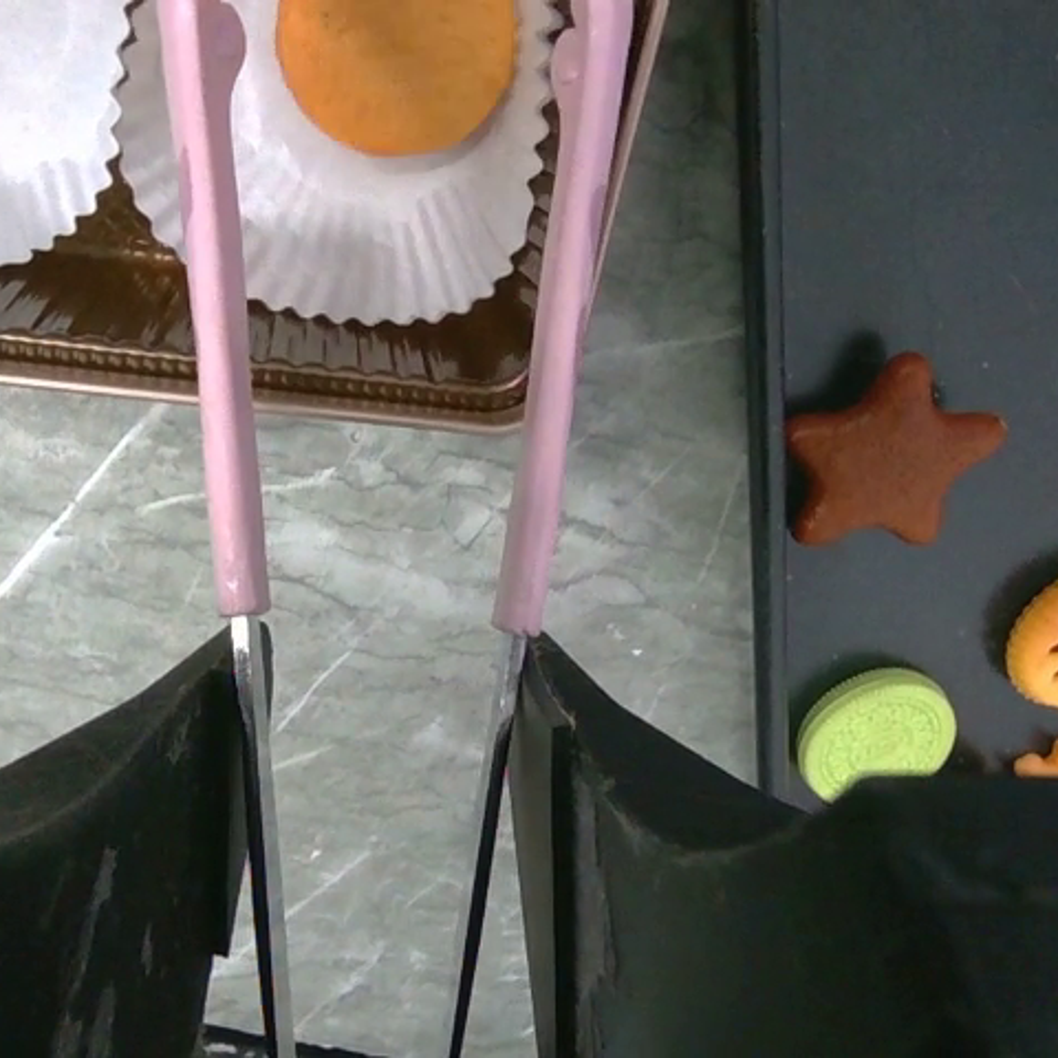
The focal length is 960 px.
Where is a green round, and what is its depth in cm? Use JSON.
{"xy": [876, 730], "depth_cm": 26.3}
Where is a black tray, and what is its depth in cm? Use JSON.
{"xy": [1017, 221], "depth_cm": 21.1}
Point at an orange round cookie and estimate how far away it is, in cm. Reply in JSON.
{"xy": [395, 56], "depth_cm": 17.3}
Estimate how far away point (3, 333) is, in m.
0.153
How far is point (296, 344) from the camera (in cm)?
16.9
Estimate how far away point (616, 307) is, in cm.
21.1
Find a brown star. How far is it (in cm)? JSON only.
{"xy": [889, 452], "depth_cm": 21.9}
